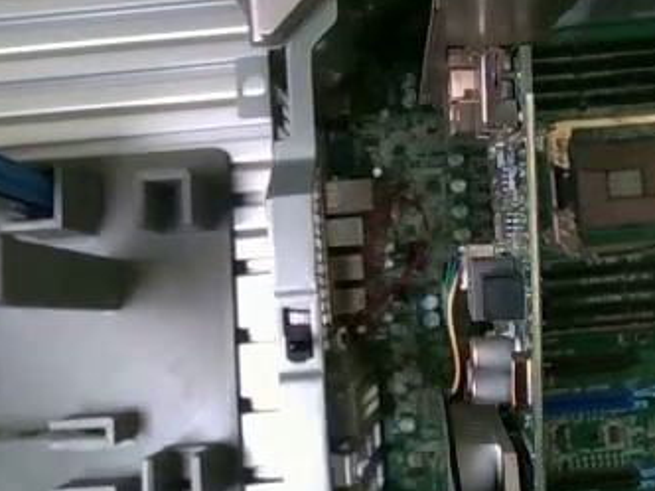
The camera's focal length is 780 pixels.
Where along the depth axis is the spot at pixel [596, 476], counting from the camera?
Answer:
Roughly 397 mm
For this photo, is the spot at pixel [38, 46] or the spot at pixel [354, 282] closer to the camera?
Answer:
The spot at pixel [354, 282]
Work out how far the spot at pixel [121, 373] is from the camera's viewpoint.
Answer:
Roughly 462 mm
What distance is there between the spot at pixel [586, 389] and the spot at pixel [38, 46]?
Answer:
Roughly 382 mm
Please compare the spot at pixel [4, 6] and the spot at pixel [312, 419] and say which is nearer to the camera.
Answer:
The spot at pixel [312, 419]
What depth does the camera see the spot at pixel [586, 389] at?
Answer:
Roughly 402 mm
